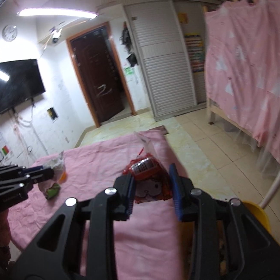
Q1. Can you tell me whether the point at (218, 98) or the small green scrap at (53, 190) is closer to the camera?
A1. small green scrap at (53, 190)

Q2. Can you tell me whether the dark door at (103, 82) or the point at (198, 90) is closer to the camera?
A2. point at (198, 90)

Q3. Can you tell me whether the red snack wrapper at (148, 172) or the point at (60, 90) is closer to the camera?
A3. red snack wrapper at (148, 172)

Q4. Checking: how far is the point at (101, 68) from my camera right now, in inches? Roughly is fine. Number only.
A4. 100

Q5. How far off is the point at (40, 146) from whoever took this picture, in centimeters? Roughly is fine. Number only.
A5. 129

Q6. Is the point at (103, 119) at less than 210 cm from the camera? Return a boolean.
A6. False

